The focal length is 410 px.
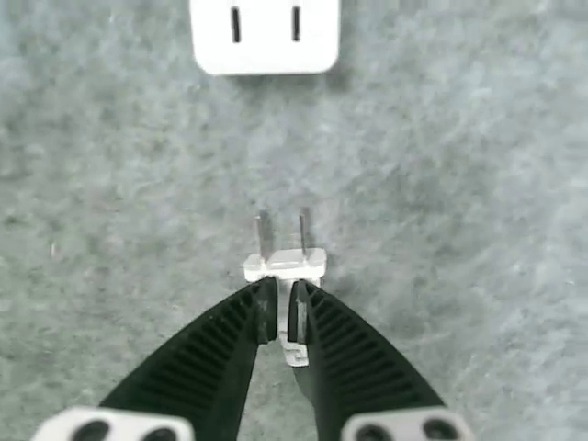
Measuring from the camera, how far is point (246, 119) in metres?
0.114

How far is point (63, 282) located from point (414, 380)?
0.111m

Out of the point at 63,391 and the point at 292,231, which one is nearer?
the point at 292,231

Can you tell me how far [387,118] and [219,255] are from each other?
0.066 m

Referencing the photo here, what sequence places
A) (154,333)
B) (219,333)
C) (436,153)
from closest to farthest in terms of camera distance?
(219,333), (436,153), (154,333)

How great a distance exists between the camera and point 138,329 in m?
0.143

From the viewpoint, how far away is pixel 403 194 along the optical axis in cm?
12.7

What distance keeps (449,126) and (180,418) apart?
9.9cm

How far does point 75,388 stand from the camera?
154 mm

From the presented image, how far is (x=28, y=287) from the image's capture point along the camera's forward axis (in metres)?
0.133

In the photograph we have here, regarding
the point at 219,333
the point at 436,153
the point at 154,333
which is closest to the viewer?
the point at 219,333

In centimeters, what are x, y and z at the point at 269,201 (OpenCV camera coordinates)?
(-1.0, -0.6, 12.5)

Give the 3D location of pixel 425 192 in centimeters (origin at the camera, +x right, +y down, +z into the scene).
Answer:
(3.8, -0.9, 12.7)

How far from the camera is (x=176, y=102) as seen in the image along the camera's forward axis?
111mm

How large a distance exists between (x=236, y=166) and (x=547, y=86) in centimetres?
9.0

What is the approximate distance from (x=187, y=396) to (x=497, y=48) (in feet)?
0.371

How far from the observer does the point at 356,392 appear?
0.085 m

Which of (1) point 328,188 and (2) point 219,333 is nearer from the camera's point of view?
(2) point 219,333

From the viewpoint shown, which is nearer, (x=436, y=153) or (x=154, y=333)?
(x=436, y=153)

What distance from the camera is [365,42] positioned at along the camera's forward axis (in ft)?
0.352

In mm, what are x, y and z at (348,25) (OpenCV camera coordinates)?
(12, -49, 105)

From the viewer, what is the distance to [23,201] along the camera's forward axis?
12.0 cm

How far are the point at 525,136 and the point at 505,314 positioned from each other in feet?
0.219
